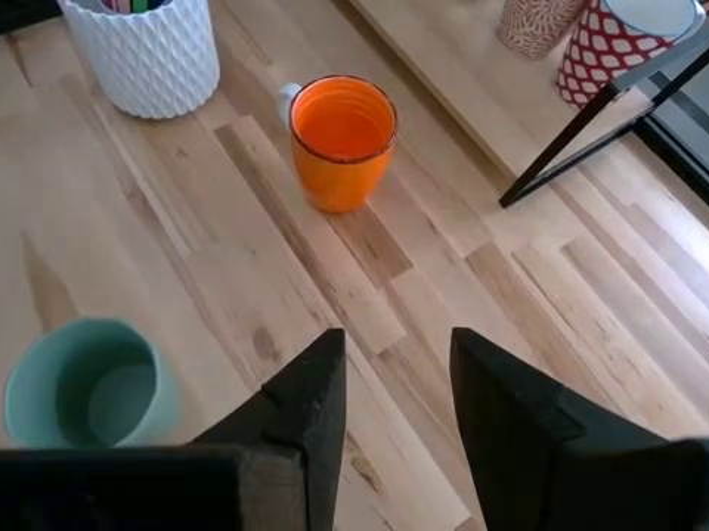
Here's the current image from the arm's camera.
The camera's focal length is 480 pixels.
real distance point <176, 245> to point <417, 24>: 34 centimetres.
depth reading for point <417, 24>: 52 centimetres.
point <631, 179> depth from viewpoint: 51 centimetres.
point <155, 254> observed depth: 43 centimetres.
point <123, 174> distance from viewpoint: 46 centimetres.
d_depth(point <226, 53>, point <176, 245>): 10 centimetres.
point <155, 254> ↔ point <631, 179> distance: 49 centimetres.
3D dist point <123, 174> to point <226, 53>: 18 centimetres.
